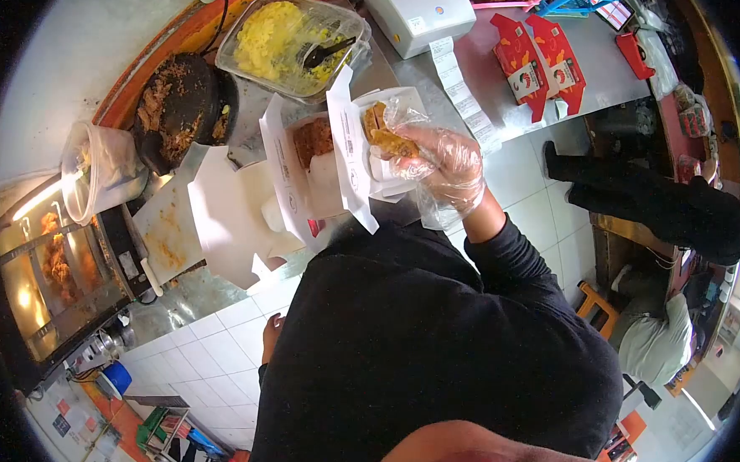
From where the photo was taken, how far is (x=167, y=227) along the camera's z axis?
1.796ft

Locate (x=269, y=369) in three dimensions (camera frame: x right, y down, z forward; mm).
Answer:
(-116, 157, 248)

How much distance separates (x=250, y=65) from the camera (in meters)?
0.399

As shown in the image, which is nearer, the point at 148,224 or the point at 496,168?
the point at 148,224

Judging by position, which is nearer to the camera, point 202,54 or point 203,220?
point 203,220

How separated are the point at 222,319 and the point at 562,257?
248.6 centimetres

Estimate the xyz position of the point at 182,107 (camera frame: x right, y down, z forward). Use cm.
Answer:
(-44.9, -29.6, 44.3)

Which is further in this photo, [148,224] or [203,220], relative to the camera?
[148,224]

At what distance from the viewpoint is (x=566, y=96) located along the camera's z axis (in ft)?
1.447

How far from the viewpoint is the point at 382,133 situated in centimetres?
22.0

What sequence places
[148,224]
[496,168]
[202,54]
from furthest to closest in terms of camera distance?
[496,168]
[148,224]
[202,54]

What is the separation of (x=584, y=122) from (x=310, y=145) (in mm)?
1601

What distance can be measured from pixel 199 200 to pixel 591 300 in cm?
220.5

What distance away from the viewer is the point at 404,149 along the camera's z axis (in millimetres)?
218

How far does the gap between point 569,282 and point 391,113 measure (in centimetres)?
187.4

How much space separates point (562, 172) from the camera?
1.251 meters

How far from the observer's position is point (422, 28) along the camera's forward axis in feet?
1.249

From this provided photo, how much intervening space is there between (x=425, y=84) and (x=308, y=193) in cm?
37.5

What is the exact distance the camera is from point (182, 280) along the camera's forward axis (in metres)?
0.599

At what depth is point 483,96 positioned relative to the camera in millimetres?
547

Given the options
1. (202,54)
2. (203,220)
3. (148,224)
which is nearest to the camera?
(203,220)

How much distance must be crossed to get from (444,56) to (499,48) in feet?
0.562

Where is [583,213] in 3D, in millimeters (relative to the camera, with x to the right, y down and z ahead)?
(1438, -120, 1303)
